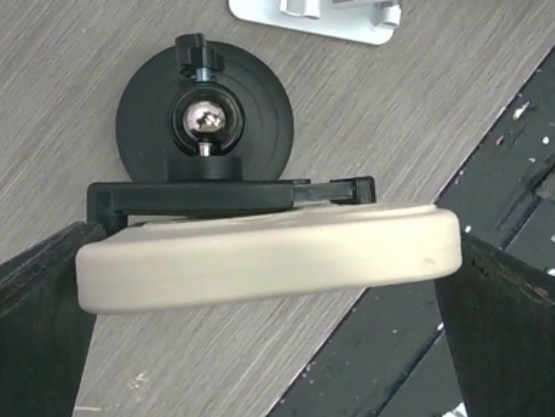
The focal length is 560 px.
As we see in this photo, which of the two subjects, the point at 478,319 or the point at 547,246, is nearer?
the point at 478,319

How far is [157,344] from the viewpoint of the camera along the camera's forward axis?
373 millimetres

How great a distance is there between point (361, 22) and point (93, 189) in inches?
9.72

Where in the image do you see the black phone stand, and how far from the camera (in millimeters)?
(206,122), 188 millimeters

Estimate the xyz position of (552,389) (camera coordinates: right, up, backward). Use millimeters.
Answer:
(43, -28, -88)

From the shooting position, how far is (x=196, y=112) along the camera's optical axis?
0.188 meters

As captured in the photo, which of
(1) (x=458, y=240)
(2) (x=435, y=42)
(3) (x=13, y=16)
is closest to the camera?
(1) (x=458, y=240)

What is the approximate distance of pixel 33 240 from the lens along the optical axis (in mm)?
357

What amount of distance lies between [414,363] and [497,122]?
0.177 meters

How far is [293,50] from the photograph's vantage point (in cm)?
36.4

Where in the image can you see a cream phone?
(266,254)

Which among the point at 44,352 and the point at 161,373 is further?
the point at 161,373

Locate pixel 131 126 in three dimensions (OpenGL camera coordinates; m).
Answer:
(-0.091, 0.051, -0.347)

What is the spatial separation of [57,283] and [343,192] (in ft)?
0.314

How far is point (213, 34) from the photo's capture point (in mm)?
357

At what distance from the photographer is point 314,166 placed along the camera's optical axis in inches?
14.70

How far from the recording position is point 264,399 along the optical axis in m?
0.385

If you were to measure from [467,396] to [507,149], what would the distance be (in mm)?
300

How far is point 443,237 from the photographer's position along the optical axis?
0.104 m
